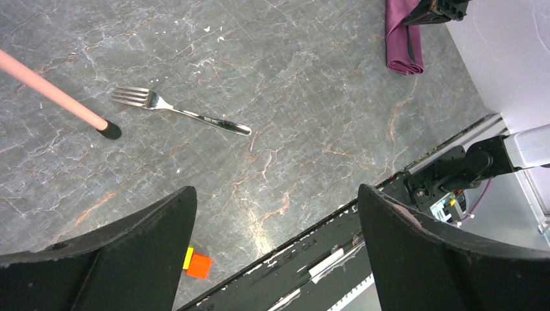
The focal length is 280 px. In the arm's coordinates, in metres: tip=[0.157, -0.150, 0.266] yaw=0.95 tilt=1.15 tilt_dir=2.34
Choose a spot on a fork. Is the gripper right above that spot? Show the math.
Fork: at (142, 97)
Where the gripper would land: (206, 211)
Offset right in the picture ~ -0.094 m
Offset up in the picture ~ 0.148 m
Picture right, in the arm's axes = (cos(yaw), sin(yaw)) = (cos(0.95), sin(0.95)) = (0.582, 0.813)
Picture up, in the arm's axes = (-sin(yaw), cos(yaw)) = (-0.813, 0.582)
Move = offset right * picture right + offset up * picture up = -0.094 * (0.582, 0.813) + 0.148 * (-0.813, 0.582) = (-0.175, 0.010) m
Target = tip + move = (0.157, -0.150) + (-0.175, 0.010) = (-0.018, -0.140) m
Length of the move = sqrt((-0.175)**2 + 0.010**2) = 0.175 m
Lined up (within 0.02 m)? 0.175 >= 0.02, so no
